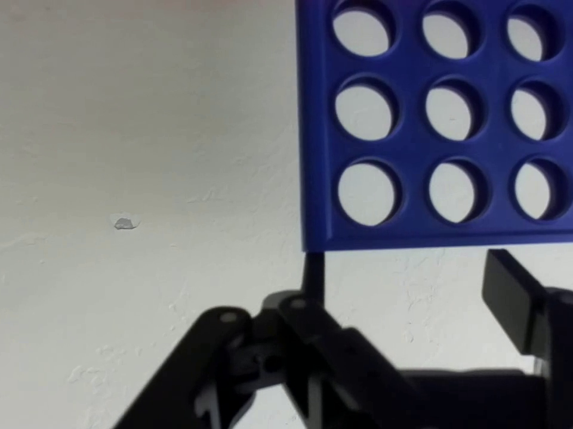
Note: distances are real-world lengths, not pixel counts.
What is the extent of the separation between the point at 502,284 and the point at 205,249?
25.0cm

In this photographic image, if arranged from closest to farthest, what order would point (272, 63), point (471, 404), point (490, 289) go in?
1. point (471, 404)
2. point (490, 289)
3. point (272, 63)

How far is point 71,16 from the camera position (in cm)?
34.3

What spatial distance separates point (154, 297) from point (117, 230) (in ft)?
0.188

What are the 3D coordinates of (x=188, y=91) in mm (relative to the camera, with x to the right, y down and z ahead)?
(-77, -97, 356)

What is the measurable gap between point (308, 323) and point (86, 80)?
1.003 ft

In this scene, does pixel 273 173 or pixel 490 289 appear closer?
pixel 490 289

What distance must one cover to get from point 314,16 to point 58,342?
29.1 centimetres

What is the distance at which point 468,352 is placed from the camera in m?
0.395

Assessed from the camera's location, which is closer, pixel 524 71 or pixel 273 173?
pixel 524 71

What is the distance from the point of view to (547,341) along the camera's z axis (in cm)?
9.3

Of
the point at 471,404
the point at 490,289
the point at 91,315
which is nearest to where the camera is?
the point at 471,404

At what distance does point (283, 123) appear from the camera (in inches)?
14.55

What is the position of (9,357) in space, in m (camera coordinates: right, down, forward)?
(-0.190, 0.099, 0.322)

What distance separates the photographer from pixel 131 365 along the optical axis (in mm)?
337

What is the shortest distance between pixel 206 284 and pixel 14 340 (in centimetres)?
13.3

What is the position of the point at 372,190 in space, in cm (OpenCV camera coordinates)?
(7.7, -2.2, 38.6)

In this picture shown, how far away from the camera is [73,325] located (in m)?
0.330

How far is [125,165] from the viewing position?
34.4 cm

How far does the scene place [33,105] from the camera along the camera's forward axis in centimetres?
33.4

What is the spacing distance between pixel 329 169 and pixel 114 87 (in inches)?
9.86

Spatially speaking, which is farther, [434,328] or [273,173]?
[434,328]

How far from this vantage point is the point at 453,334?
1.292 ft
